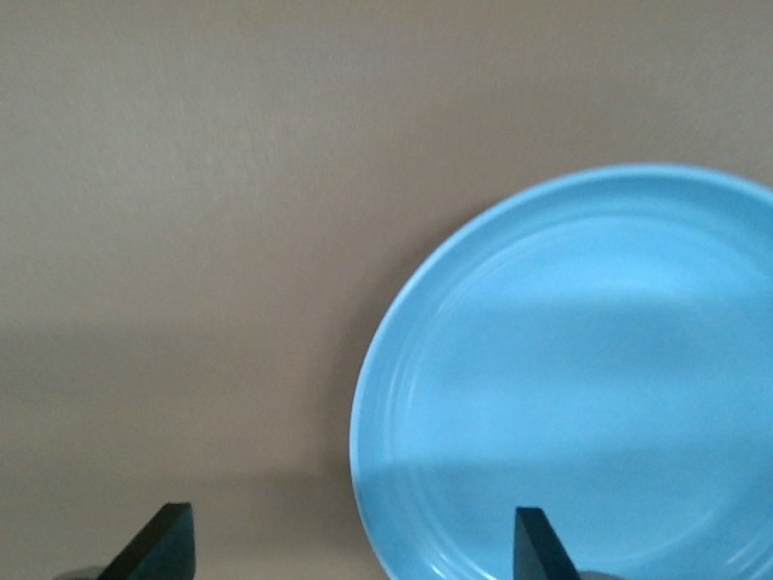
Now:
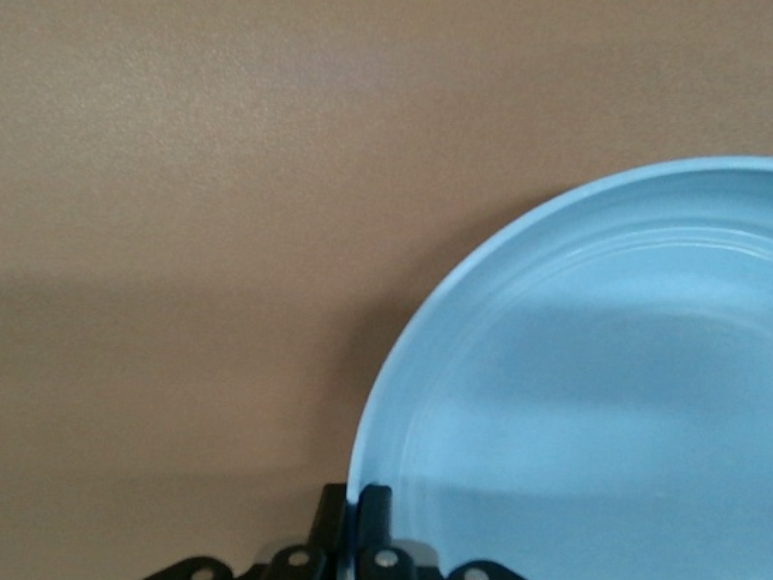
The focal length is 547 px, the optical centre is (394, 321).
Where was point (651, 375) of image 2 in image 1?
[568, 363]
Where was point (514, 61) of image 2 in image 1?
[440, 137]
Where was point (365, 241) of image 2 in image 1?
[341, 281]
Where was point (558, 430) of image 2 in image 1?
[501, 411]
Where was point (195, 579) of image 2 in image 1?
on the gripper
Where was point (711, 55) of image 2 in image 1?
[587, 120]
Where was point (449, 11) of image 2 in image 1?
[388, 106]
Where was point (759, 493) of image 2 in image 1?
[663, 448]
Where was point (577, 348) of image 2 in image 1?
[509, 348]
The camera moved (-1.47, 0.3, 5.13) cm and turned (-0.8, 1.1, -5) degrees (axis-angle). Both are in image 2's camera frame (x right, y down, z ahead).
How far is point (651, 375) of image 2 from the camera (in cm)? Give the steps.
Match in image 1: (568, 363)
Lens distortion: small
Without the rotation = (568, 363) rotated by (0.8, -1.1, 5) degrees = (552, 370)
Shift in x = 552 − 651 = -99 px
Pixels from centre = 552 − 394 = 158 px
Depth = (focal length × move right − pixels from centre × move ahead) ÷ shift = (547 × (-1.47) − 158 × 5.13) ÷ (-99) = (-804.09 − 810.54) ÷ (-99) = -1614.63 ÷ (-99) = 16.3 cm
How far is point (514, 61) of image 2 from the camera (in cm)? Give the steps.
Match in image 1: (440, 137)
Lens distortion: small
Without the rotation = (440, 137) rotated by (0.8, -1.1, 5) degrees = (446, 133)
Shift in y = 133 − 61 = 72 px
Pixels from centre = 133 − 321 = -188 px
Depth = (focal length × move down − pixels from centre × move ahead) ÷ shift = (547 × 0.3 − (-188) × 5.13) ÷ 72 = (164.1 − (-964.44)) ÷ 72 = 1128.54 ÷ 72 = 15.7 cm
